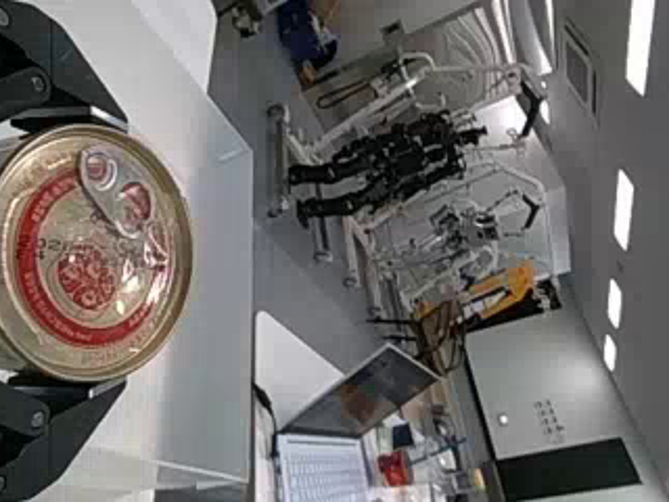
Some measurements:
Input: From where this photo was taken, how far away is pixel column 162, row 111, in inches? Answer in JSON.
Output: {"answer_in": 17.1}
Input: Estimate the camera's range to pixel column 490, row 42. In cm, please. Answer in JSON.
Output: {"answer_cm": 489.4}
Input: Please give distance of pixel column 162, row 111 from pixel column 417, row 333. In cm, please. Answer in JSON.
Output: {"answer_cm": 369.8}
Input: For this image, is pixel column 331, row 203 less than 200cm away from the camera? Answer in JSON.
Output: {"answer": false}
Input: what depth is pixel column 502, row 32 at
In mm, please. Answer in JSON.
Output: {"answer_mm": 4870}
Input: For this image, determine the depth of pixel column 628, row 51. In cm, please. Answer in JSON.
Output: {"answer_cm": 365.6}
